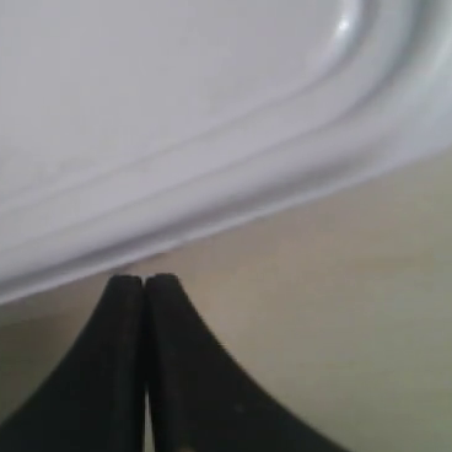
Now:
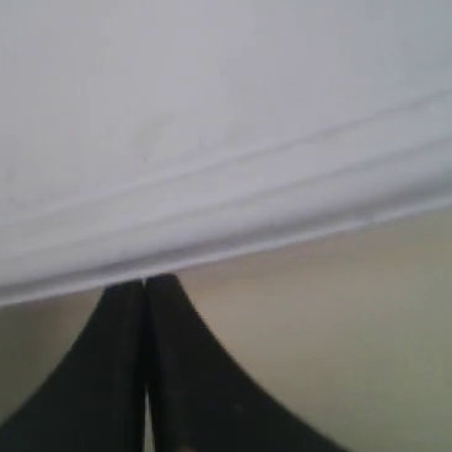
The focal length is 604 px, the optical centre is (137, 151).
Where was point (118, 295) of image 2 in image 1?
on the gripper
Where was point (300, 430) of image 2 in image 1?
on the gripper
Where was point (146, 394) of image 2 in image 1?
on the gripper
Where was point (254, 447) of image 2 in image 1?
on the gripper
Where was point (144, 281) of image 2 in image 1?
on the gripper
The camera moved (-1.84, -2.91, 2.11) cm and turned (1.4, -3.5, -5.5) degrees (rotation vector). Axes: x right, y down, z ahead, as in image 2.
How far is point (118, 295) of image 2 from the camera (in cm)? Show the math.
In image 1: it moves with the camera, so can't triangulate
Depth ≈ 10.6 cm
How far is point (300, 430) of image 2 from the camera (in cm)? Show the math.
In image 1: it moves with the camera, so can't triangulate
Depth ≈ 6.7 cm
